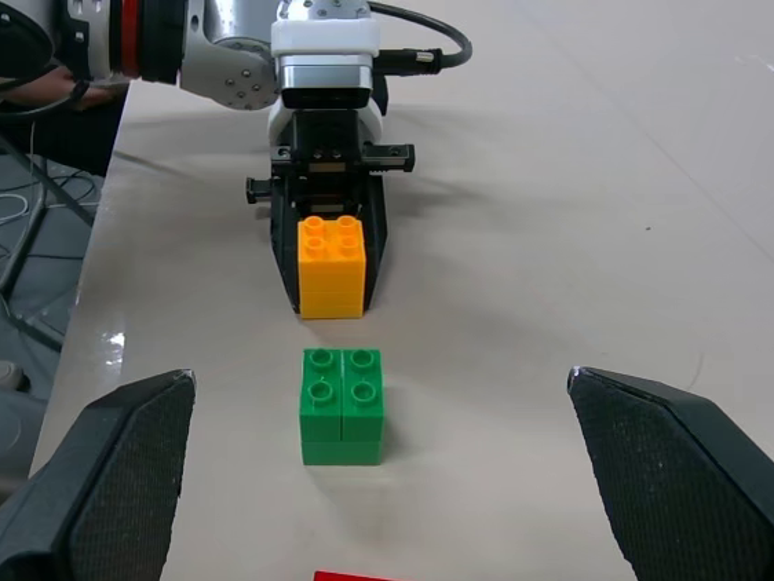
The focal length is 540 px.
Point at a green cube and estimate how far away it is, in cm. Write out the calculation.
Location: (320, 384)
Edge pixels: (320, 349), (320, 442)
Size in the image = 442 - 349 = 93 px
Physical size ≈ 3.7 cm
Depth = focal length * physical size / size in the image = 540 * 3.7 / 93 = 21.5 cm
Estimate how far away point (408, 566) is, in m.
0.198
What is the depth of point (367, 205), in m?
0.294
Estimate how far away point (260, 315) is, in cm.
28.1
